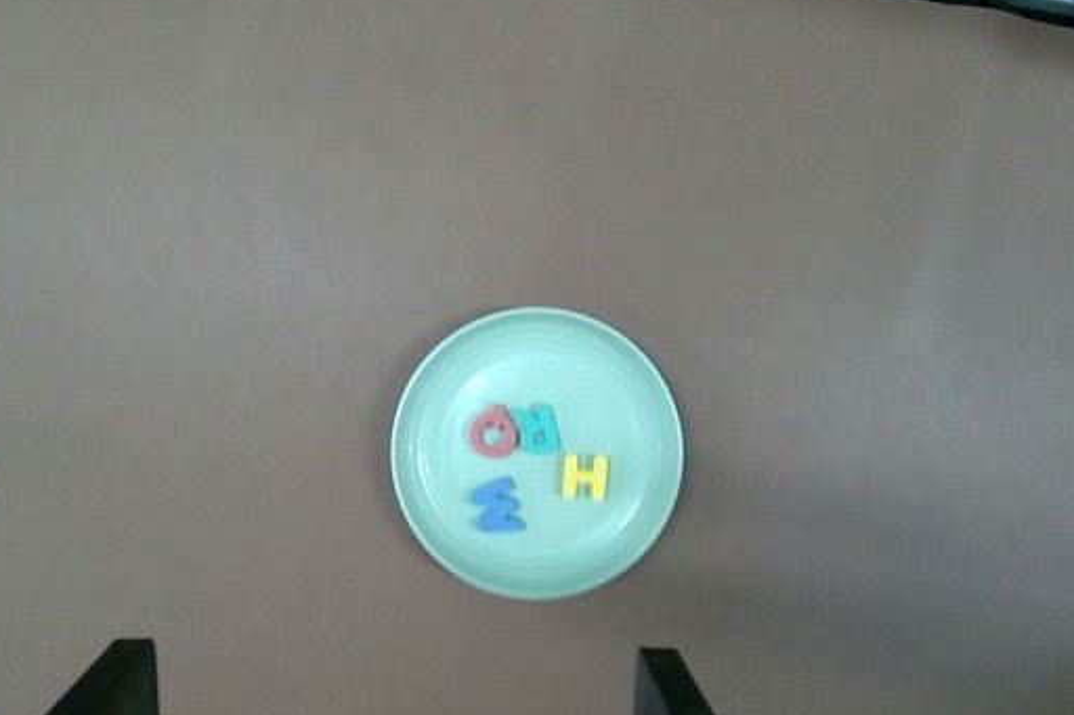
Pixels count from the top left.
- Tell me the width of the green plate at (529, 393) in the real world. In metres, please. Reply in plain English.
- Width-wise, the green plate at (529, 393) comes in at 0.200 m.
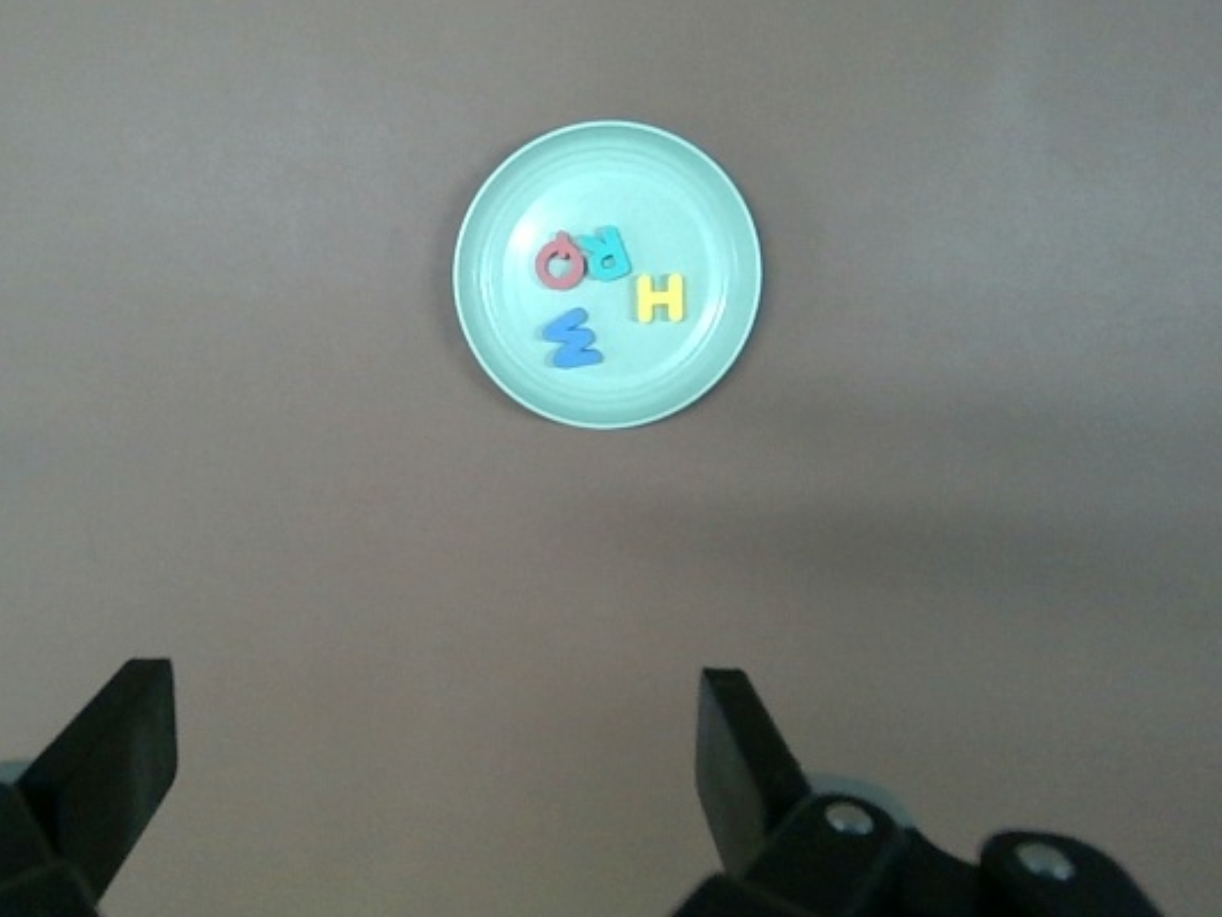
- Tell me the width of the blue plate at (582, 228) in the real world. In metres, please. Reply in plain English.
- Width-wise, the blue plate at (582, 228) comes in at 0.199 m.
